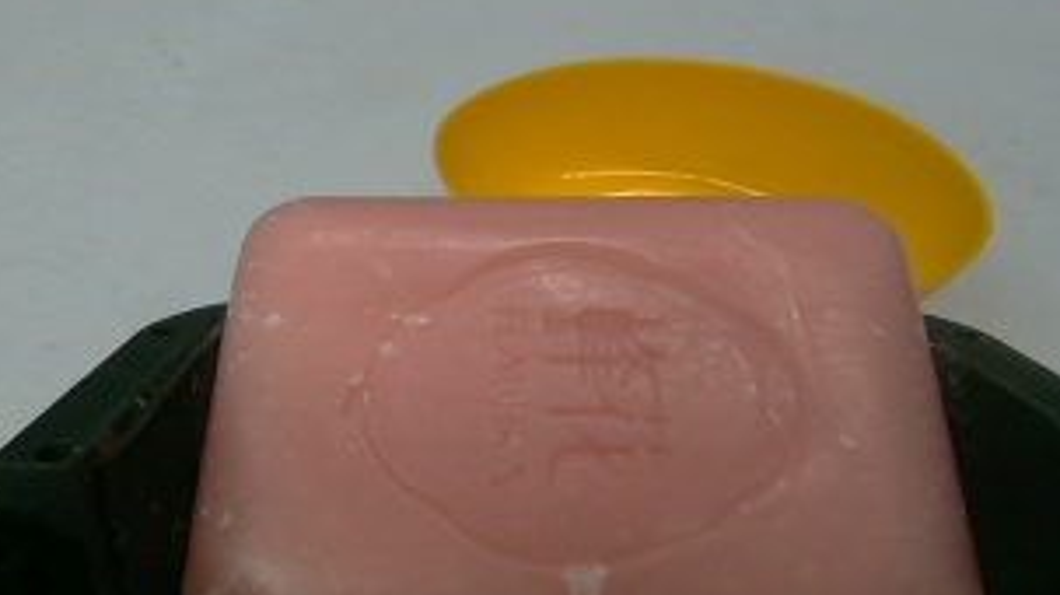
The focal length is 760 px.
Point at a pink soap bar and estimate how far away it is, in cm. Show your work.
Position in the image: (578, 467)
Endpoints: (208, 444), (946, 444)
Size in the image = 946 - 208 = 738 px
Physical size: about 7.3 cm
Distance = focal length * physical size / size in the image = 760 * 7.3 / 738 = 7.5 cm
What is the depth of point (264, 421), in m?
0.075
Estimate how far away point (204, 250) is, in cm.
26.8
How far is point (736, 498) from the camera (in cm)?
7.1
